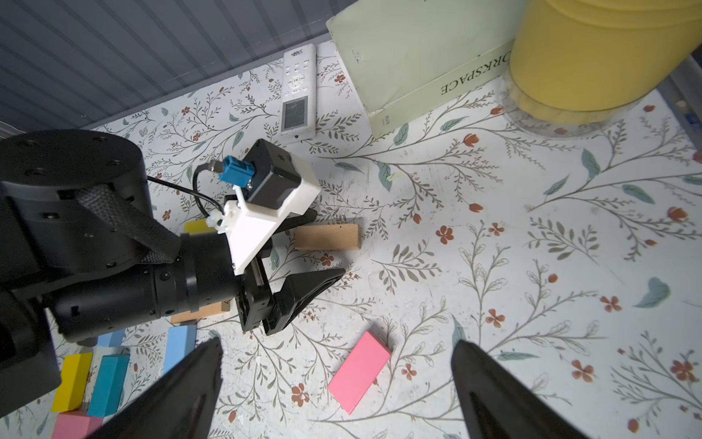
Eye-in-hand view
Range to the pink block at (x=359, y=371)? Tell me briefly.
The depth of the pink block at (x=359, y=371) is 22.3cm.
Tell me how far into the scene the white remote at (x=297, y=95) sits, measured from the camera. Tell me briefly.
The camera is separated from the white remote at (x=297, y=95) by 35.3cm.
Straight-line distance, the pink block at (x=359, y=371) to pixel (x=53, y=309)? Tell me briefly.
The segment joining the pink block at (x=359, y=371) and pixel (x=53, y=309) has a length of 21.8cm.
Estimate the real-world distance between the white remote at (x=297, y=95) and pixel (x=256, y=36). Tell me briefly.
Measured point to point, the white remote at (x=297, y=95) and pixel (x=256, y=36) are 18.0cm apart.
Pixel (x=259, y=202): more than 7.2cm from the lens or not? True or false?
True
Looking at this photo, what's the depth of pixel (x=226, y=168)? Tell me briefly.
The depth of pixel (x=226, y=168) is 15.5cm.
